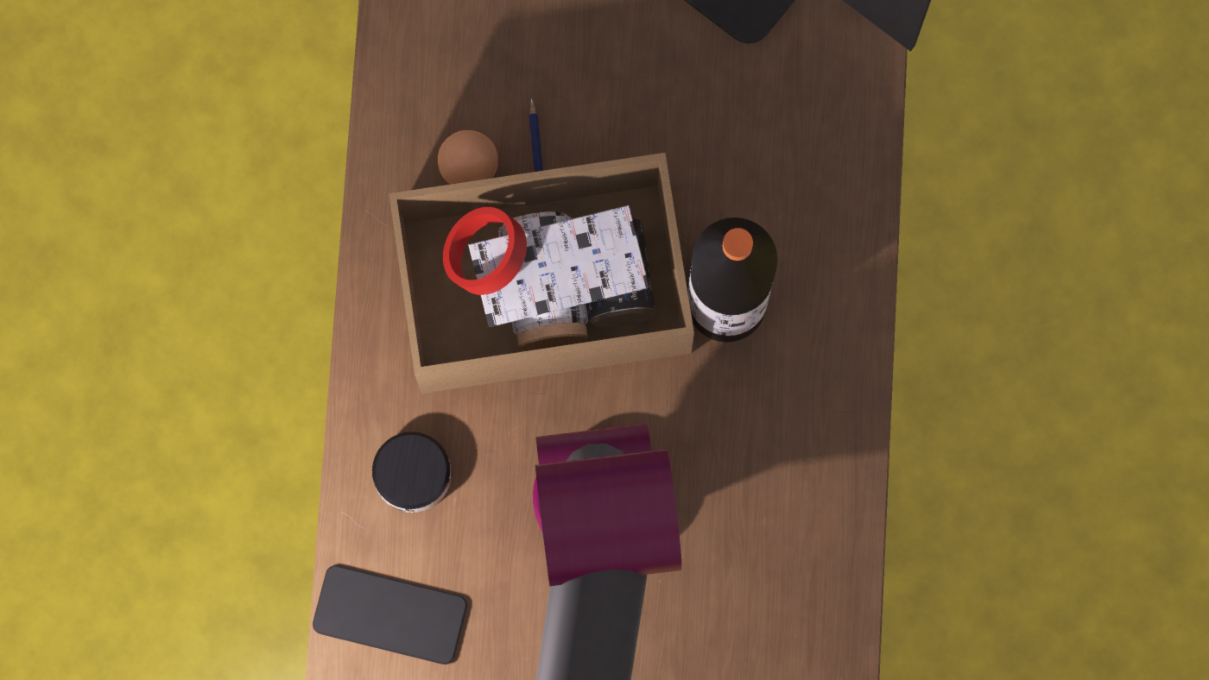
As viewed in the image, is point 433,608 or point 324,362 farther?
point 324,362

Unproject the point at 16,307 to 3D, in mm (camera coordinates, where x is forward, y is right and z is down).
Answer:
(4253, -827, -46)

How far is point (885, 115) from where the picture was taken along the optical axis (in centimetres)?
338.2

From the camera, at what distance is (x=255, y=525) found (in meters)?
4.20

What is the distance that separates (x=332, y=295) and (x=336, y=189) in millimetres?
154

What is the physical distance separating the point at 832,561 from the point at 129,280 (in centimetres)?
137.4

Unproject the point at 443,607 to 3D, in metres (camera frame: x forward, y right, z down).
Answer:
(3.273, -0.174, 0.290)

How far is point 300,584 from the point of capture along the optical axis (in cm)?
418.0

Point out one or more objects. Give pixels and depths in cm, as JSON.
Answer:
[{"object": "ball", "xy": [467, 157], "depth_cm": 330.6}, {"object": "pen", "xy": [535, 139], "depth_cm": 336.8}]

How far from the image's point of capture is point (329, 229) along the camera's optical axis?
14.017ft

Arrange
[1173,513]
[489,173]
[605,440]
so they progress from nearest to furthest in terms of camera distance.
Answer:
1. [605,440]
2. [489,173]
3. [1173,513]

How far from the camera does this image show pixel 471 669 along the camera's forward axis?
3.27 metres

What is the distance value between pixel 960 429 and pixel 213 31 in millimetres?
1204

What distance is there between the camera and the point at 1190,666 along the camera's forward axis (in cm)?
415.5

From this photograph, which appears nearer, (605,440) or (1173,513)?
(605,440)

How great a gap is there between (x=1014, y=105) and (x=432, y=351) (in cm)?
128.9

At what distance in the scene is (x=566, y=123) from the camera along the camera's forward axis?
11.092ft

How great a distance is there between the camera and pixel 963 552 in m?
4.18
